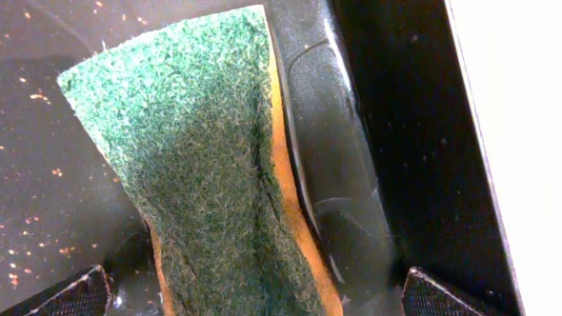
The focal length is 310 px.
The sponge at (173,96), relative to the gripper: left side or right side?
left

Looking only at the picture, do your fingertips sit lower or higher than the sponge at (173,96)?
lower

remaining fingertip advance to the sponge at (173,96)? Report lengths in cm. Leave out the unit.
0.8

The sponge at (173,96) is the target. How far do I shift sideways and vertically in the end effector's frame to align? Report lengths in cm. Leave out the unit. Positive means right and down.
(-2.1, -5.5)

